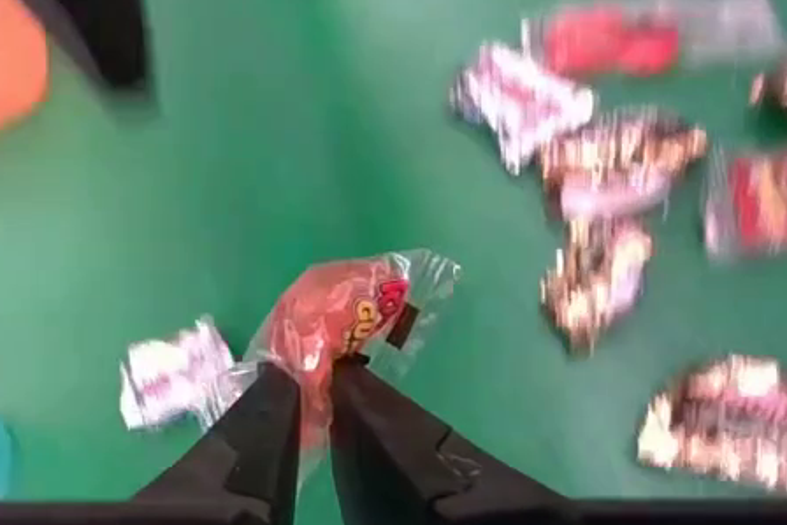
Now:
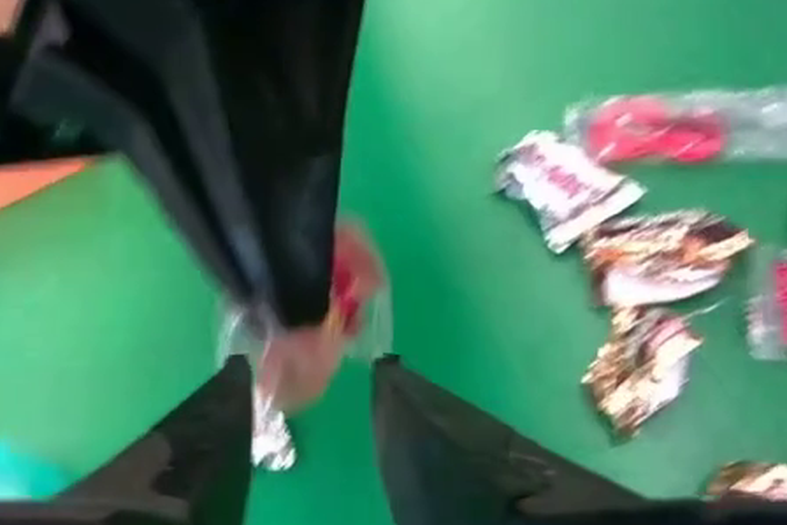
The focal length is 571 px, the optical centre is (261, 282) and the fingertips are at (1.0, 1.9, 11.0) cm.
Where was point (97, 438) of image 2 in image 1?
[41, 392]
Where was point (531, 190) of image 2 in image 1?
[487, 104]
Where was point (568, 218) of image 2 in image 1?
[524, 130]
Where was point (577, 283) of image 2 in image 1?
[533, 195]
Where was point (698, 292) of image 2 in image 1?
[654, 197]
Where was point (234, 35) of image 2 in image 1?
out of view
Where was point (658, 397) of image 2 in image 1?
[614, 308]
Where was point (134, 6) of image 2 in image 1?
out of view
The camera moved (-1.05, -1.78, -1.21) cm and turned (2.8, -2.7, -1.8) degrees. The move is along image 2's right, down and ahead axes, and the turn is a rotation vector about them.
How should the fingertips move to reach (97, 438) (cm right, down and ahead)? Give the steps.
Same point in image 1: (41, 392)
Lens distortion: small
Corrected for the turn = (41, 392) rotated by (-2.8, 2.7, 1.8) degrees = (66, 413)
Disparity in x = 66 - 97 = -31 px
Pixels from centre = 66 - 261 = -195 px
Depth = (focal length * move right - pixels from centre * move ahead) / disparity = (571 * (-1.05) - (-195) * (-1.21)) / (-31) = (-599.55 - 235.95) / (-31) = -835.5 / (-31) = 27.0 cm
Right of the camera = (x - centre x) * depth / focal length = (97 - 261) * 27.0 / 571 = -7.8 cm
Down from the camera = (y - centre y) * depth / focal length = (438 - 282) * 27.0 / 571 = 7.4 cm
Offset = (right, down, depth) - fingertips = (-7.8, 7.4, 27.0) - (1.0, 1.9, 11.0) = (-8.8, 5.5, 16.0) cm
Would closing now pinch that exact spot? no
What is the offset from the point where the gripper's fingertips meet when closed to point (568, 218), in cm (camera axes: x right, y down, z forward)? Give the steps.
Same point in image 1: (524, 130)
Lens distortion: small
Corrected for the turn = (524, 130) rotated by (-2.8, 2.7, 1.8) degrees = (558, 165)
Disparity in y = 165 - 218 = -53 px
Pixels from centre = 165 - 282 = -117 px
Depth = (focal length * move down - pixels from centre * move ahead) / disparity = (571 * (-1.78) - (-117) * (-1.21)) / (-53) = (-1016.38 - 141.57) / (-53) = -1157.95 / (-53) = 21.8 cm
Right of the camera = (x - centre x) * depth / focal length = (568 - 261) * 21.8 / 571 = 11.7 cm
Down from the camera = (y - centre y) * depth / focal length = (218 - 282) * 21.8 / 571 = -2.4 cm
Offset = (right, down, depth) - fingertips = (11.7, -2.4, 21.8) - (1.0, 1.9, 11.0) = (10.7, -4.3, 10.8) cm
Would closing now pinch that exact spot? no
